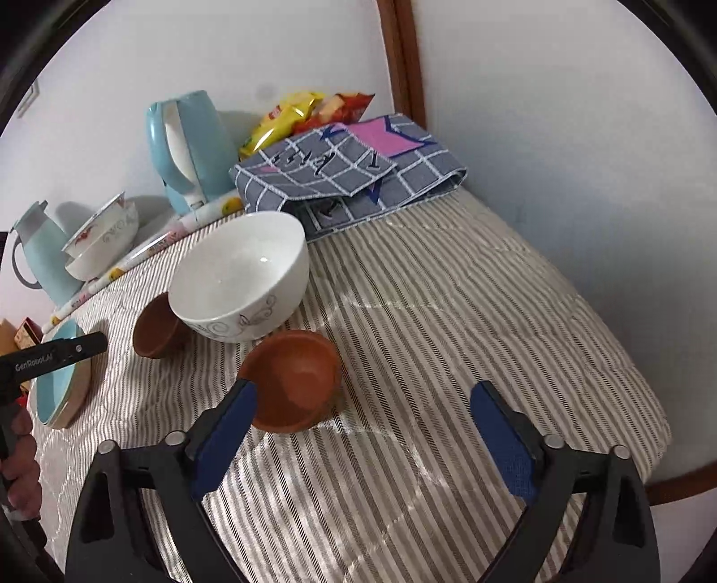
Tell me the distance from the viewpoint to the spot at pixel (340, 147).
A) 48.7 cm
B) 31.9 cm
B) 31.9 cm
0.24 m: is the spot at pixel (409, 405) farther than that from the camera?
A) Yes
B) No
B) No
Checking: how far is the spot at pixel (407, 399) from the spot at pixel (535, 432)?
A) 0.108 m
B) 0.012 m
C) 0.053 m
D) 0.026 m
A) 0.108 m
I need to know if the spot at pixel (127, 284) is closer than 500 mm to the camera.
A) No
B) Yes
B) Yes
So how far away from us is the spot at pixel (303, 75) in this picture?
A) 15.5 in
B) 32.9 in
A) 15.5 in
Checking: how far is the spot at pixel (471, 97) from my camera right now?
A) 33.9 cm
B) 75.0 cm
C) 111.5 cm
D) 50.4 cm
A) 33.9 cm
